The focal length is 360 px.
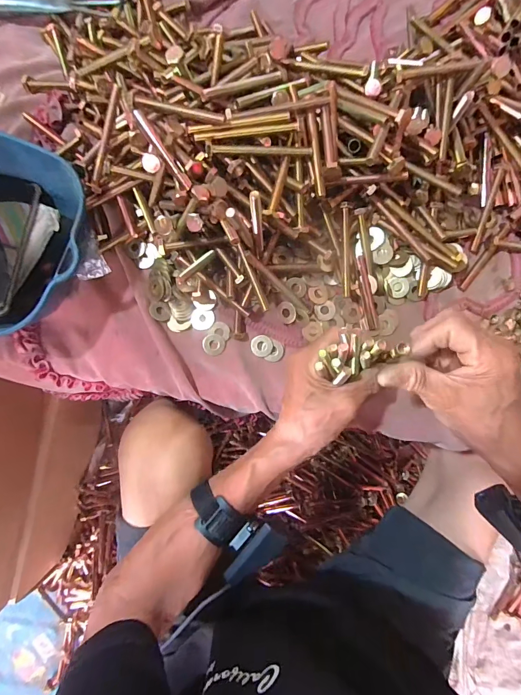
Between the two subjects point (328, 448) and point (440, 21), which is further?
point (328, 448)

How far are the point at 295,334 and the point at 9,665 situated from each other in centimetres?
95.3

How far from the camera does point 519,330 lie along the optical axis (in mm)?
421

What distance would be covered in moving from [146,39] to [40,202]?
19.8 cm

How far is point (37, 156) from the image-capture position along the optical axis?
1.182 feet

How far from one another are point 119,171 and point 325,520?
0.649 metres

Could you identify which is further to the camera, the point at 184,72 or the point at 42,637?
the point at 42,637

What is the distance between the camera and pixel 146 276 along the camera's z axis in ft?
1.379

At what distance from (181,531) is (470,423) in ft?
0.873

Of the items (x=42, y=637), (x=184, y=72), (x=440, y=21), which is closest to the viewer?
(x=184, y=72)

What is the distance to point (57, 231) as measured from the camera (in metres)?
0.398

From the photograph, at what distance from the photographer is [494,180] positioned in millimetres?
434

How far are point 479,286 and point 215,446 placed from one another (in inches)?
22.81

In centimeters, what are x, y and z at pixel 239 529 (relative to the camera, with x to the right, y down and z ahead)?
(-2.0, 17.4, 35.0)

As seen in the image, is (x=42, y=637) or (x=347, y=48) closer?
(x=347, y=48)

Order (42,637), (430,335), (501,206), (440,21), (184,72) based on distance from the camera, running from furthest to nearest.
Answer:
(42,637)
(440,21)
(501,206)
(184,72)
(430,335)

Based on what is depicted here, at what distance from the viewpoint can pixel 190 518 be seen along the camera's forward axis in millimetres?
336

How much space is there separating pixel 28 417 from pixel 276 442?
472mm

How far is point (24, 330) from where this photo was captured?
1.321ft

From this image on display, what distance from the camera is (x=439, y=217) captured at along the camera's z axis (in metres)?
0.437

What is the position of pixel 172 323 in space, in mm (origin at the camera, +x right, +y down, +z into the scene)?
(-100, -28, 414)

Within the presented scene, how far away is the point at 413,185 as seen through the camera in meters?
0.428

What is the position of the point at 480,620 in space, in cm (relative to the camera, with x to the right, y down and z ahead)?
(48.9, 60.7, 80.9)
